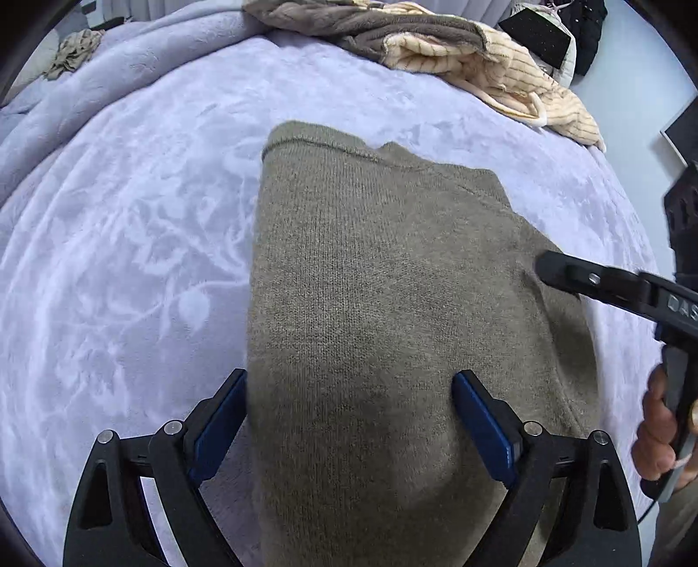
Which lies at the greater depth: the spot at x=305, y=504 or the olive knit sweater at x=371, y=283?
the olive knit sweater at x=371, y=283
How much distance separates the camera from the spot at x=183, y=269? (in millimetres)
131 millimetres
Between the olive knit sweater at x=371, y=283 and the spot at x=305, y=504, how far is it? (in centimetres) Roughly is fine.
9 centimetres
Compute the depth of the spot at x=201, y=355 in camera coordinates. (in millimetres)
121 millimetres
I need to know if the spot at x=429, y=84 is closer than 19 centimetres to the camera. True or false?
false
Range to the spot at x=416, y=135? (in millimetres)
198 millimetres
